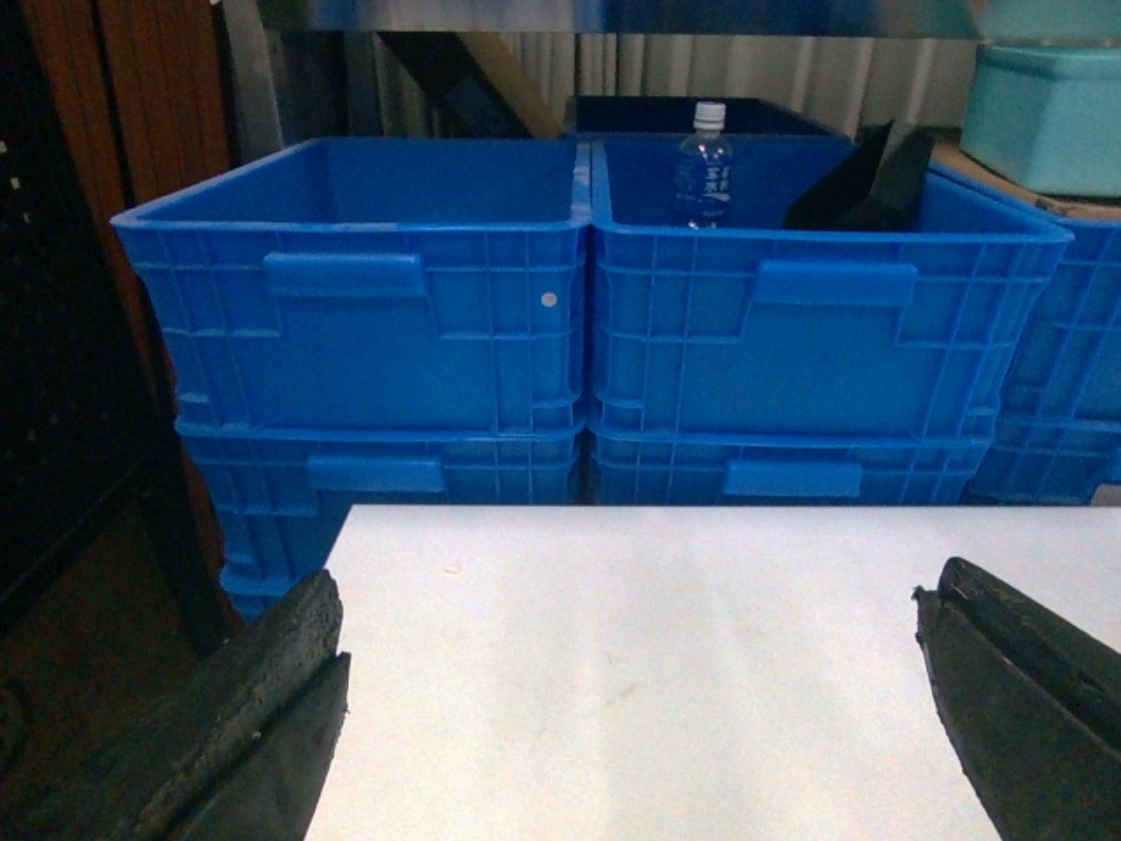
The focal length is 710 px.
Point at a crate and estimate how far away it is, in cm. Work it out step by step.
Pixel: (340, 284)
Endpoints: (145, 283), (583, 288)
Apparent size = sqrt((583 - 145)**2 + (288 - 283)**2) = 438 px
Actual size ~ 29.5 cm
Depth = focal length * actual size / apparent size = 710 * 29.5 / 438 = 47.8 cm
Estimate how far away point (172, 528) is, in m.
1.039
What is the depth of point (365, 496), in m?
0.565
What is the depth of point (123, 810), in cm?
6.1
